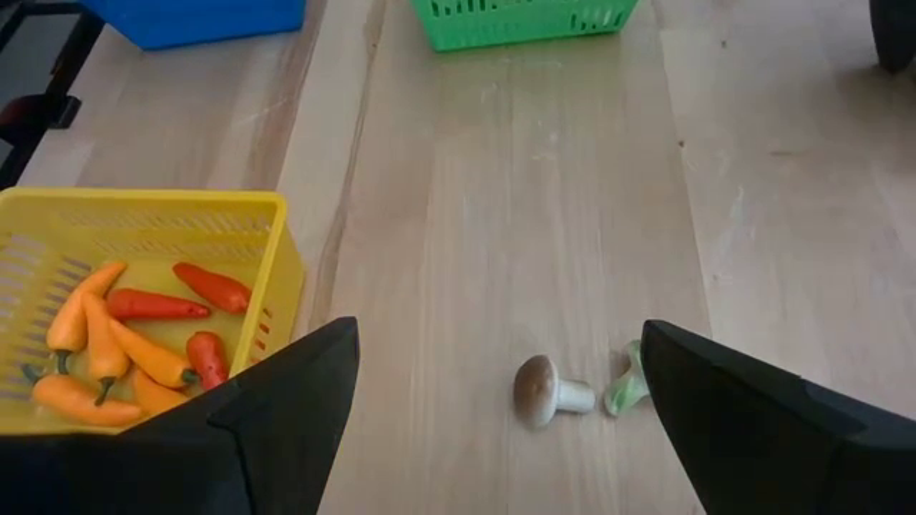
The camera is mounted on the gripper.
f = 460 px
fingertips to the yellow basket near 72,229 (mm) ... 249
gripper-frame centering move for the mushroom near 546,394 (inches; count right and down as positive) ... 1.0, 2.4
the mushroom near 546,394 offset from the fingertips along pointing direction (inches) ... 2.4
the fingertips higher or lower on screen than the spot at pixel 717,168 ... lower
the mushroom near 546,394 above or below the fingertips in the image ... below
